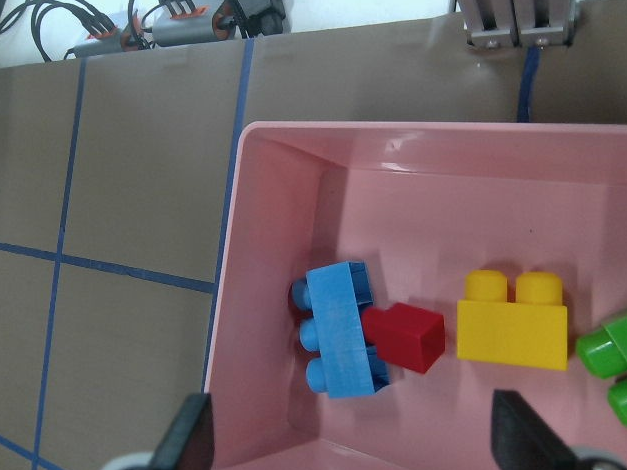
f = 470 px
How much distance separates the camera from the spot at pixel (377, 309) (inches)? About 13 in.
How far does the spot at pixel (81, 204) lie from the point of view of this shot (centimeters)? Maybe 54 cm.
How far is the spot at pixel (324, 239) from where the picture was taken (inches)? Approximately 15 in.
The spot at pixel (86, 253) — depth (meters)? I'd say 0.53 m.
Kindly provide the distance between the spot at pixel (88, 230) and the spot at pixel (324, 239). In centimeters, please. Approximately 30 cm.
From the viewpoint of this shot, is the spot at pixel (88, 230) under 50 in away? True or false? true
